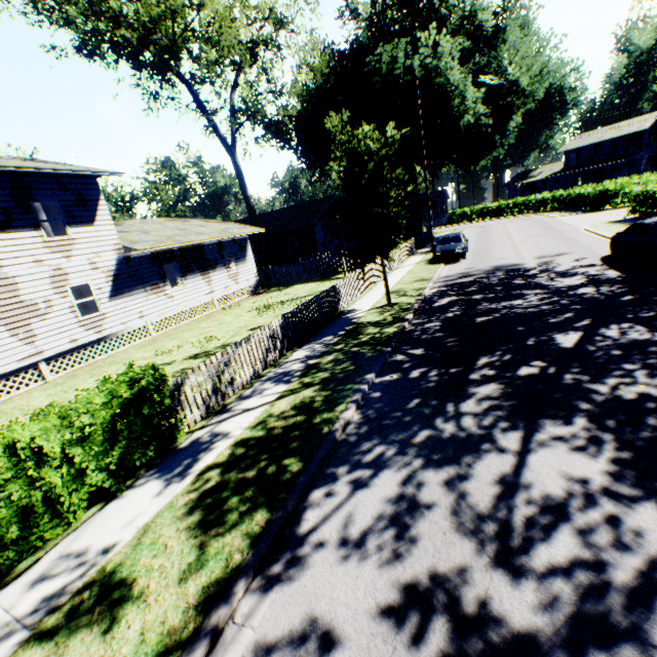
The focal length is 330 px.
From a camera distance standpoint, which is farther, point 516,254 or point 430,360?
point 516,254

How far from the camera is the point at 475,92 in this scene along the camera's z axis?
3003cm

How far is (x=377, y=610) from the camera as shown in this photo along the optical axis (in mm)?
3350

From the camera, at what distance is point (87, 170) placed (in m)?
14.0

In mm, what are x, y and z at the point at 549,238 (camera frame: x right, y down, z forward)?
(15510, -6298, 23031)

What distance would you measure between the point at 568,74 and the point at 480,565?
87.1 m

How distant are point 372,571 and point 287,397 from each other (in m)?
4.55

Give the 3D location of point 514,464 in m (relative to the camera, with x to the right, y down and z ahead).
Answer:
(2.70, 1.97, 4.76)

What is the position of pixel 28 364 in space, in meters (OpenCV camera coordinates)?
(-11.92, 1.45, 13.04)

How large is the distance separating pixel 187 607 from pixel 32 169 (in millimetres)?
15866

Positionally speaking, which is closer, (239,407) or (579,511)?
(579,511)

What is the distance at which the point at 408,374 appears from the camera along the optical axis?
26.5ft

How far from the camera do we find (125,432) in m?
5.90

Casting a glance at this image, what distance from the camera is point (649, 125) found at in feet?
149

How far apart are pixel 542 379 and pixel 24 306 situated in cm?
1763

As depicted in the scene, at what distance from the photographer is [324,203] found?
104 feet

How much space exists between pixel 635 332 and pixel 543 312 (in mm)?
2489

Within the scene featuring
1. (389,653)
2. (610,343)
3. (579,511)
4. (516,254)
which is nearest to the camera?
(389,653)

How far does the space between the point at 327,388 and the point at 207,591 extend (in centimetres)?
467

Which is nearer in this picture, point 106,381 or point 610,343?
point 106,381

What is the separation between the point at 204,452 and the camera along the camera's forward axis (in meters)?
6.44

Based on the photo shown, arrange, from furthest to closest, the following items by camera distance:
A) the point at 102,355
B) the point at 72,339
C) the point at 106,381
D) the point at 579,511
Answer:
the point at 102,355
the point at 72,339
the point at 106,381
the point at 579,511

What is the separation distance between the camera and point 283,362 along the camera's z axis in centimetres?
1016
